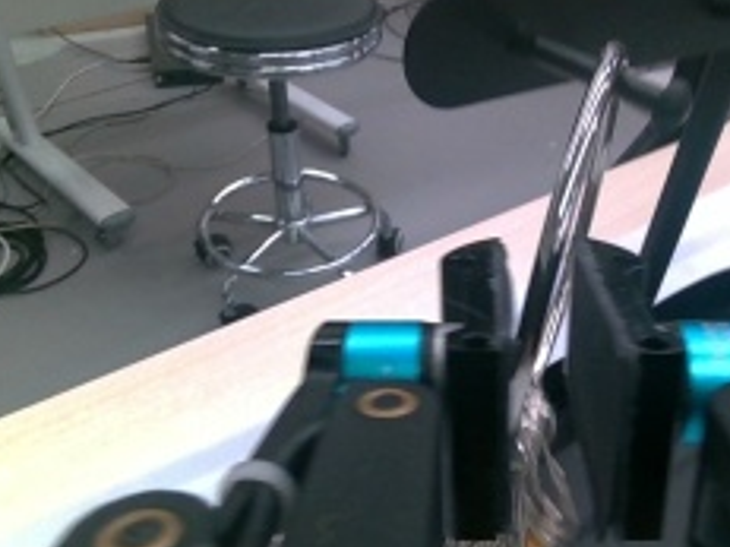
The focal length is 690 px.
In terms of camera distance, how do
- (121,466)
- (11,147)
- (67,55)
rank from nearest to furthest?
(121,466) < (11,147) < (67,55)

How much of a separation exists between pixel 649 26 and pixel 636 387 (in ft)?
0.36

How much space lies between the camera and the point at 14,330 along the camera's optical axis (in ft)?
4.09

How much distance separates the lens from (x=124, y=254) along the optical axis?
139.7 cm

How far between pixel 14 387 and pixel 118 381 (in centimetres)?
92.9

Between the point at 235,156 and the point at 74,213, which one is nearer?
the point at 74,213

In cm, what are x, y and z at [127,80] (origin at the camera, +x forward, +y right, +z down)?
(197.6, -62.0, -51.5)

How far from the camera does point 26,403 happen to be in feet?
3.71

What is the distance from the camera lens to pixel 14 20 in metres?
1.49

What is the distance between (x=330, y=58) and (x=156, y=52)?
1.24m

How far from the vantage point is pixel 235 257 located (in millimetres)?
1359

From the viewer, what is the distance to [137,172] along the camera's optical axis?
1618 millimetres

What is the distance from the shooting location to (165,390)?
1.070 feet

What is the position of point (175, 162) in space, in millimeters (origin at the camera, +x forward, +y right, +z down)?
(1650, -418, -249)

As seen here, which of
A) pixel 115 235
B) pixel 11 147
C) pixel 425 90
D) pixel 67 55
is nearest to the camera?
pixel 425 90

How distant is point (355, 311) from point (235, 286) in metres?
0.97

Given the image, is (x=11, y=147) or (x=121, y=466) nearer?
(x=121, y=466)

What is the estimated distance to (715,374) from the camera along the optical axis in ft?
0.25

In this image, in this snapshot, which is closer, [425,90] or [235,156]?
[425,90]

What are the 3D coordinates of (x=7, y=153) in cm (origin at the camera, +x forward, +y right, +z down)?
(164.5, -76.5, -26.0)

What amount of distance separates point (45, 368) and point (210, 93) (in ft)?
3.21

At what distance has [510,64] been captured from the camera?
0.455ft

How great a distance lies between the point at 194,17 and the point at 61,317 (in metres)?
0.59
